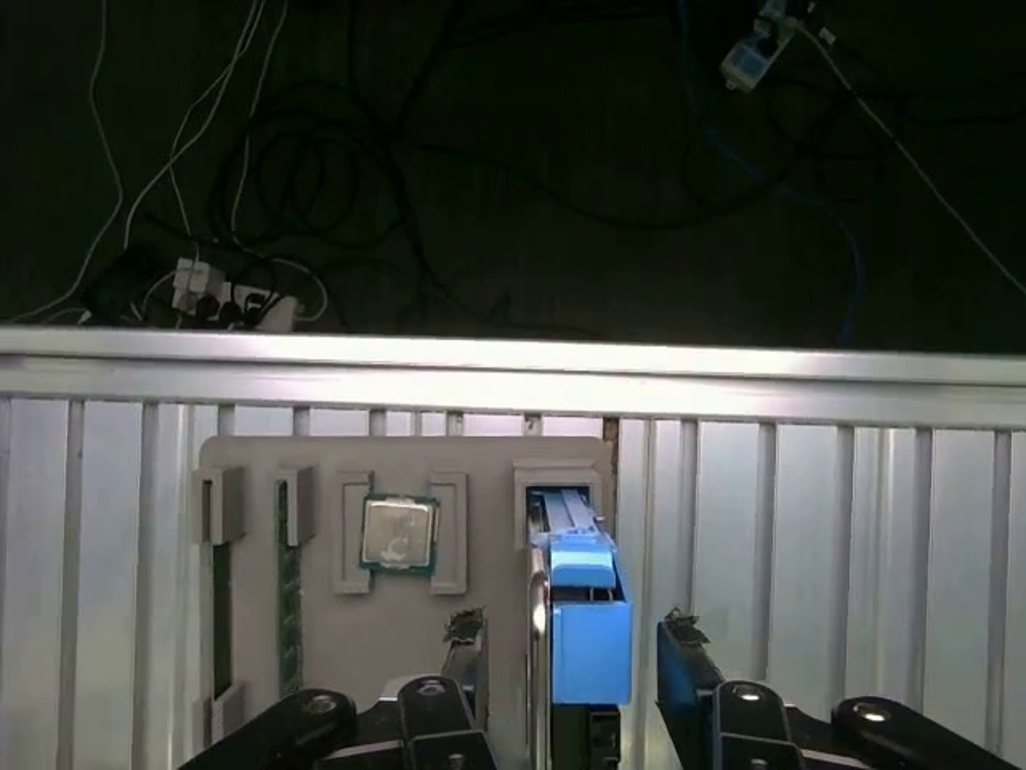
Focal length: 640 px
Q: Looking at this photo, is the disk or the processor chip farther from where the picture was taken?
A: the processor chip
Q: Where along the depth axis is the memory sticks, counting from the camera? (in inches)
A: 11.7 in
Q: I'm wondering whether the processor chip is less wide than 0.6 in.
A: no
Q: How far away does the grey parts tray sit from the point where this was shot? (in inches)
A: 12.3 in
